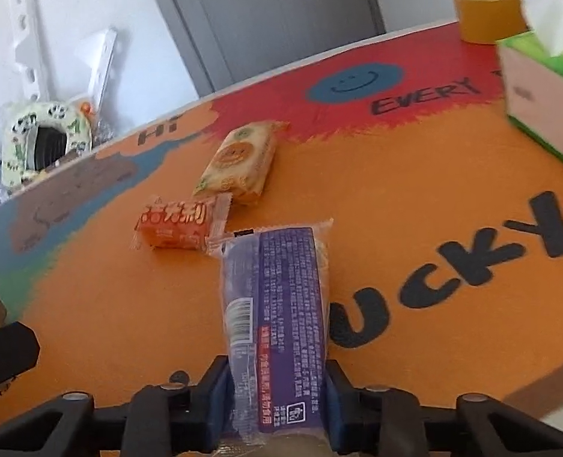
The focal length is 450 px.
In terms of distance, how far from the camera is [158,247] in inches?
11.19

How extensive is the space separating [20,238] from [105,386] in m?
0.26

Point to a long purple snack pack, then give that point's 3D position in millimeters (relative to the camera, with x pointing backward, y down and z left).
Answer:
(277, 309), at (-141, 26, 1)

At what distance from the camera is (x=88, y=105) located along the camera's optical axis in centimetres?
153.1

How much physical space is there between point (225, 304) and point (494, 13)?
40.2 centimetres

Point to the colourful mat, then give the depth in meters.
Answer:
(443, 201), 0.232 meters

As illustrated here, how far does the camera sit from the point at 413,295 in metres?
0.19

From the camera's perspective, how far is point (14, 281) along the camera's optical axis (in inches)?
12.83

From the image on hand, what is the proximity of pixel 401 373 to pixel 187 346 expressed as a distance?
10.3 centimetres

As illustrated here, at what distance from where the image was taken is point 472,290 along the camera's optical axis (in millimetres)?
180

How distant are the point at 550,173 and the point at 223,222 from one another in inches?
7.56

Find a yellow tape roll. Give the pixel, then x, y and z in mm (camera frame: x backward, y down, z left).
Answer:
[491, 12], at (-375, -218, -207)

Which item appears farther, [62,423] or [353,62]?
[353,62]

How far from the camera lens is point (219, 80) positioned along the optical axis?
1813 mm

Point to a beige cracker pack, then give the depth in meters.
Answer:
[240, 162], 0.291 meters

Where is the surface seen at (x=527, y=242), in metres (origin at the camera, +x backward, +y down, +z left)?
(-0.189, 0.005, -0.116)

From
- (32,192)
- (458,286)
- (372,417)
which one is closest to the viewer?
(372,417)

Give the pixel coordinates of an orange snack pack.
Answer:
(181,222)

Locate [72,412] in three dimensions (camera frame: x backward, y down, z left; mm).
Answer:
(-79, 37, 42)

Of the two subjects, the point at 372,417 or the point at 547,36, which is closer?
the point at 372,417

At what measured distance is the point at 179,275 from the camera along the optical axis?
25.5 centimetres

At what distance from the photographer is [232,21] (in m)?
1.69
